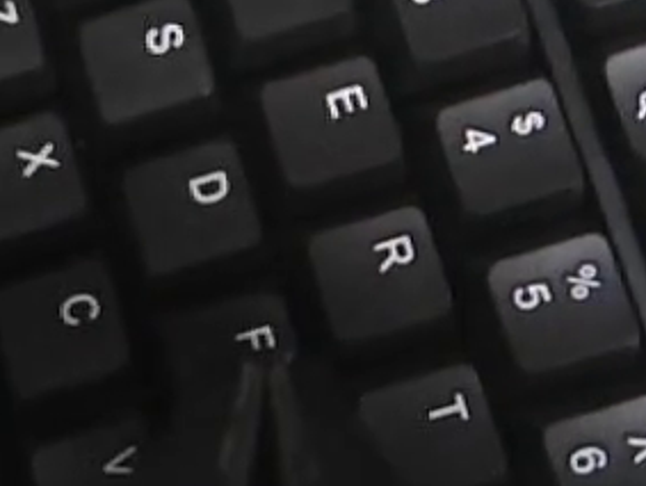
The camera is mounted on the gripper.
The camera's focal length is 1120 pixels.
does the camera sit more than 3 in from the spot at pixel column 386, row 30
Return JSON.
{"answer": true}

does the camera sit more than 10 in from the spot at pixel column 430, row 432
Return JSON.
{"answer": false}

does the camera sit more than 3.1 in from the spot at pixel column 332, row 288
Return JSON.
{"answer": true}

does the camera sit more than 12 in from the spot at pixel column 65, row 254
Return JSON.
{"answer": false}

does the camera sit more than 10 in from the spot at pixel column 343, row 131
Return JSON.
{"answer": false}

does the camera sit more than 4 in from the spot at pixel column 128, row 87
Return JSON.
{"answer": true}

